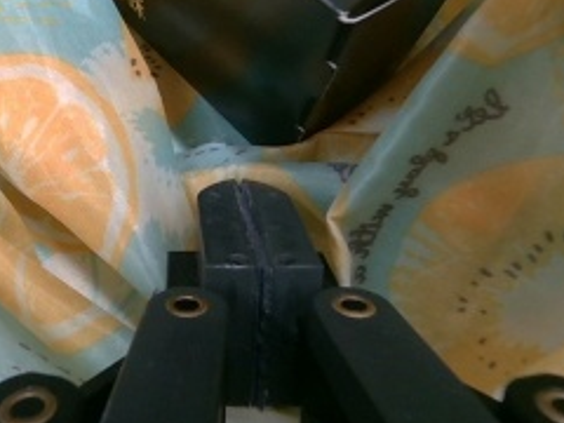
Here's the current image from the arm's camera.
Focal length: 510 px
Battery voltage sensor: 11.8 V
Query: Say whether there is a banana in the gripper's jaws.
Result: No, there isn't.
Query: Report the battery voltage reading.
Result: 11.8 V
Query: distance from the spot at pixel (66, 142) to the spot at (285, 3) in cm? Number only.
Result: 4.8
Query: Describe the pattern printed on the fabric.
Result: Fruit slices and cursive writing
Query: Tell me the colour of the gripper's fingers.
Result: The gripper's fingers are black.
